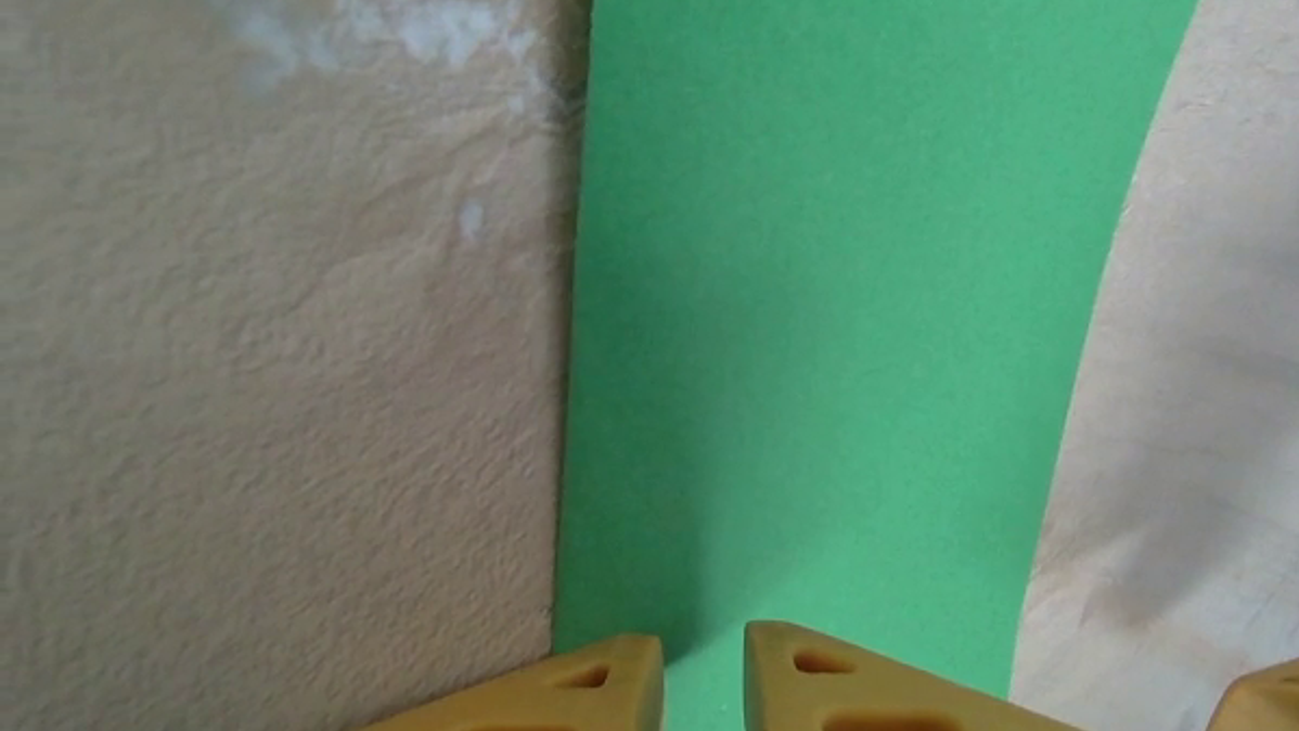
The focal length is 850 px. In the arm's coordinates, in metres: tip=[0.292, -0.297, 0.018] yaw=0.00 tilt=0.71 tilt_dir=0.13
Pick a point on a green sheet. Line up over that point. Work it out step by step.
Green sheet: pixel (883, 55)
Spot straight below the gripper: (678, 649)
Offset right in the picture ≈ 0.026 m
Offset up in the picture ≈ 0.063 m
Picture right, in the arm's axes = (cos(yaw), sin(yaw)) = (cos(0.00), sin(0.00)) = (1.000, 0.000)
Picture up, in the arm's axes = (-sin(yaw), cos(yaw)) = (0.000, 1.000)
Move = offset right × picture right + offset up × picture up = 0.026 × (1.000, 0.000) + 0.063 × (0.000, 1.000) = (0.026, 0.063) m
Target = tip + move = (0.292, -0.297) + (0.026, 0.063) = (0.318, -0.234) m
Distance to move = √(0.026² + 0.063²) = 0.068 m
Lined up to begin with (within 0.02 m)? 0.068 ≥ 0.02, so no
